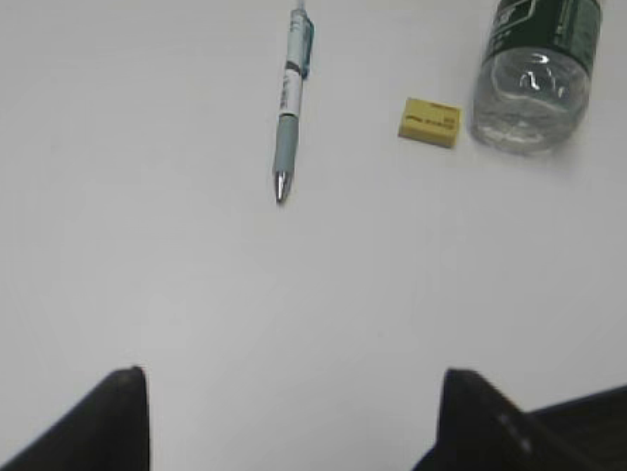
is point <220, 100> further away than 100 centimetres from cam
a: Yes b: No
b
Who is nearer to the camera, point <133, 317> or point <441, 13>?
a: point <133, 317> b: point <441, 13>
a
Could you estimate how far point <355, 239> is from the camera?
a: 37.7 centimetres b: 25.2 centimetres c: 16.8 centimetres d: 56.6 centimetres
a
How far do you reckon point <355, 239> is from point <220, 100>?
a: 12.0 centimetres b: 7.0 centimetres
a
